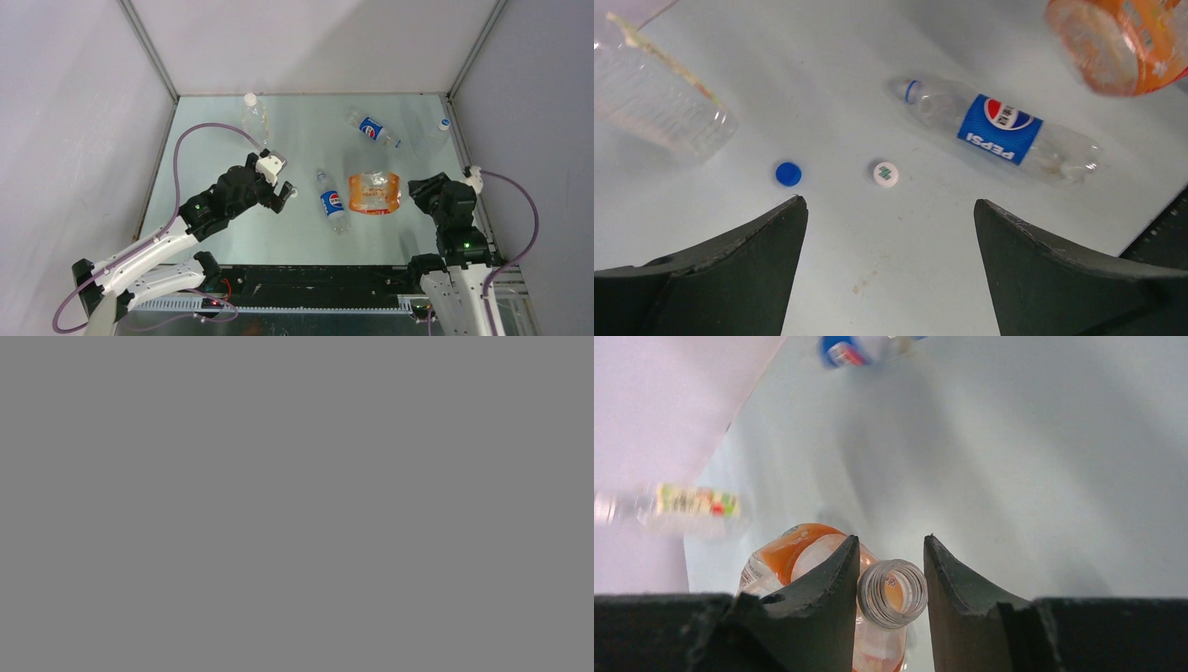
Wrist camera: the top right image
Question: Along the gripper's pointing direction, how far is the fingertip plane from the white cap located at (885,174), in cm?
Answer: 14.7 cm

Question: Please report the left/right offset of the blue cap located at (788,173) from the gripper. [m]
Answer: Left: 0.130 m

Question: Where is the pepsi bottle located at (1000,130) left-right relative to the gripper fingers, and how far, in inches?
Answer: Right: 4.6 in

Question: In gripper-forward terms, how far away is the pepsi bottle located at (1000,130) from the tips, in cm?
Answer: 15.4 cm

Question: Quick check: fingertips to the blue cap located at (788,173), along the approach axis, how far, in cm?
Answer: 15.7 cm

